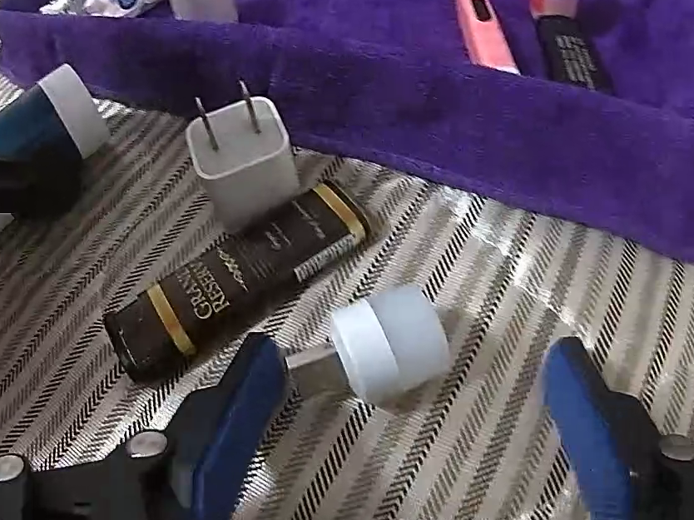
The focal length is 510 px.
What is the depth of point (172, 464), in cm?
6.7
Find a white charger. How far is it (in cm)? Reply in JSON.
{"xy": [242, 159], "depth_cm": 12.9}
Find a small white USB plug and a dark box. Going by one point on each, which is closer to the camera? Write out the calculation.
Small white USB plug: pixel (384, 342), depth ≈ 10.3 cm
Dark box: pixel (238, 279), depth ≈ 12.6 cm
Comparison: 10.3 < 12.6
Closer to the camera: small white USB plug
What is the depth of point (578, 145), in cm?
13.3
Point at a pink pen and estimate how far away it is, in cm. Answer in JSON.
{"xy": [488, 30], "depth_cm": 18.1}
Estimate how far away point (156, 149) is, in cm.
17.0
